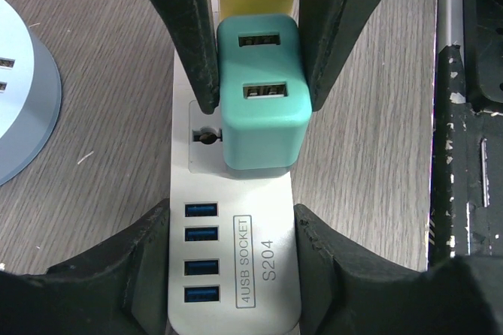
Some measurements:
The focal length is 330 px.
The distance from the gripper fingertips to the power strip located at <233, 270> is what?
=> approx 0.036m
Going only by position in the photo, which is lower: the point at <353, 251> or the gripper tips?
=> The point at <353, 251>.
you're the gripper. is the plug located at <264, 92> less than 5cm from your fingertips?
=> Nope.
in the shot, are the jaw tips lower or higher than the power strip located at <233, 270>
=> Higher.
